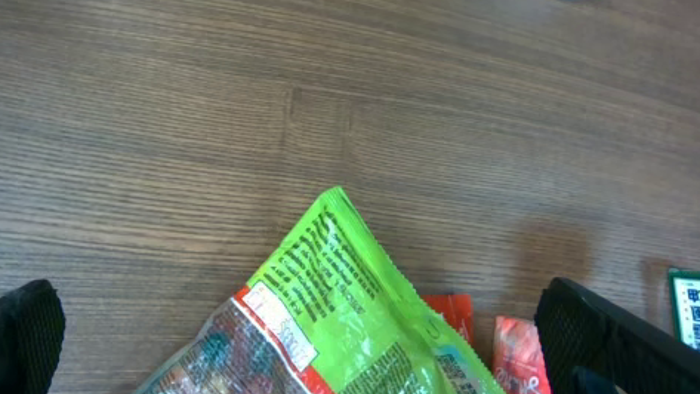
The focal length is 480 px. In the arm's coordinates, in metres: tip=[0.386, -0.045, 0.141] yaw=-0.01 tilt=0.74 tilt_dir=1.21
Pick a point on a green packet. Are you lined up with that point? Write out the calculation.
Green packet: pixel (326, 334)
Where the gripper would land if lowered straight down: (207, 272)
Gap right in the image ≈ 0.053 m
Gap up in the image ≈ -0.027 m
Image right, in the arm's axes = (cos(yaw), sin(yaw)) = (cos(-0.01), sin(-0.01)) = (1.000, -0.010)
Image up, in the arm's axes = (-sin(yaw), cos(yaw)) = (0.010, 1.000)
Move = gap right × image right + gap up × image up = 0.053 × (1.000, -0.010) + (-0.027) × (0.010, 1.000) = (0.053, -0.028) m
Goal = tip + move = (0.386, -0.045) + (0.053, -0.028) = (0.439, -0.073) m
Distance to move = √(0.053² + (-0.028)²) = 0.060 m
Lined up (within 0.02 m)? 0.060 ≥ 0.02, so no
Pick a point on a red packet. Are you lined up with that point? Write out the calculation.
Red packet: pixel (452, 304)
Where the gripper would land if lowered straight down: (207, 272)
Gap right in the image ≈ 0.137 m
Gap up in the image ≈ -0.019 m
Image right, in the arm's axes = (cos(yaw), sin(yaw)) = (cos(-0.01), sin(-0.01)) = (1.000, -0.010)
Image up, in the arm's axes = (-sin(yaw), cos(yaw)) = (0.010, 1.000)
Move = gap right × image right + gap up × image up = 0.137 × (1.000, -0.010) + (-0.019) × (0.010, 1.000) = (0.137, -0.020) m
Goal = tip + move = (0.386, -0.045) + (0.137, -0.020) = (0.523, -0.065) m
Distance to move = √(0.137² + (-0.020)²) = 0.138 m
Lined up (within 0.02 m)? 0.138 ≥ 0.02, so no
